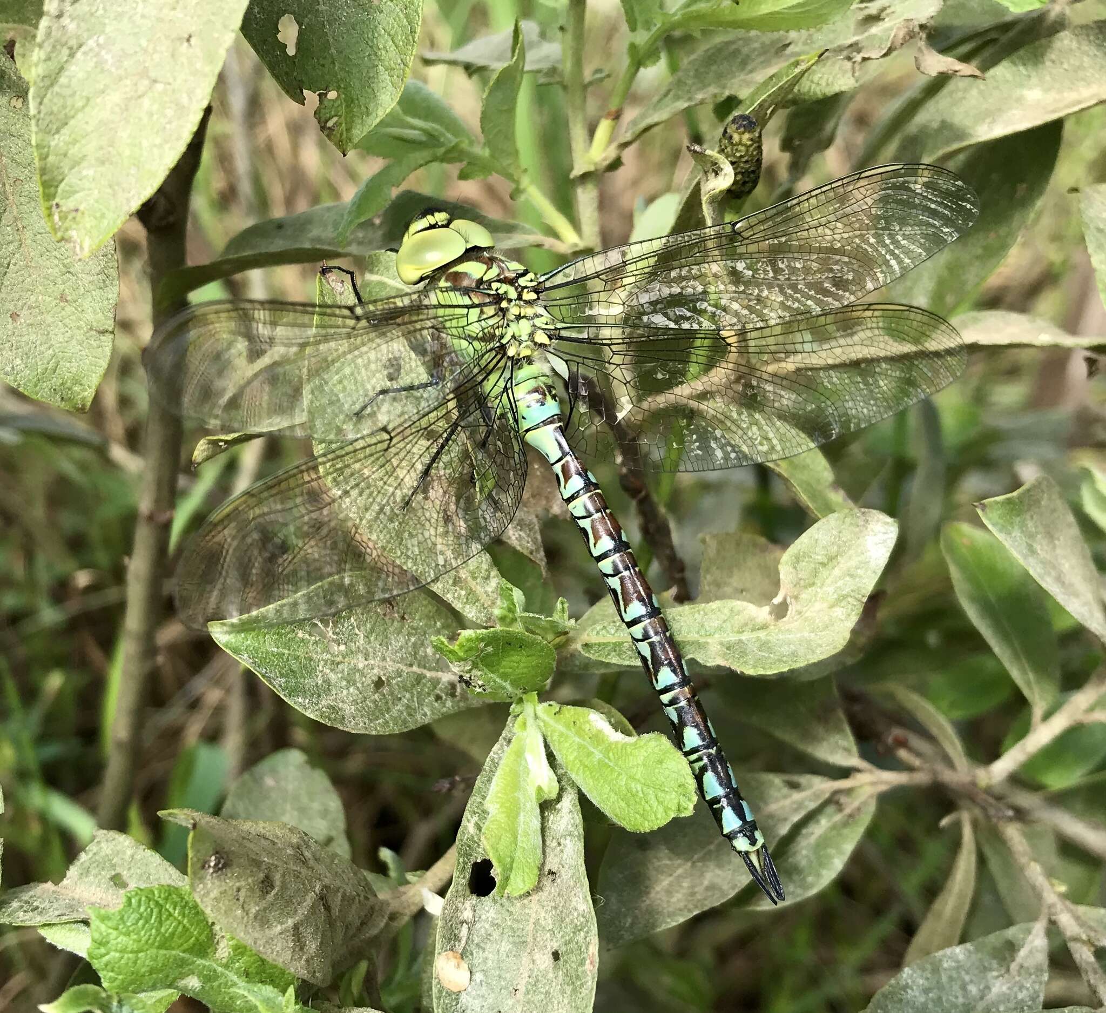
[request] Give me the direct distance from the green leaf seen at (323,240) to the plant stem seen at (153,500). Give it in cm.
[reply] The distance is about 3.2 centimeters.
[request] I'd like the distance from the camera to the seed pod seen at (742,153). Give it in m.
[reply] I'd say 0.123 meters.
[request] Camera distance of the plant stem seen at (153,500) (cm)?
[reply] Estimated at 14.3 centimeters.
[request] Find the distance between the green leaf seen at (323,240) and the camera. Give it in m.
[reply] 0.134 meters.
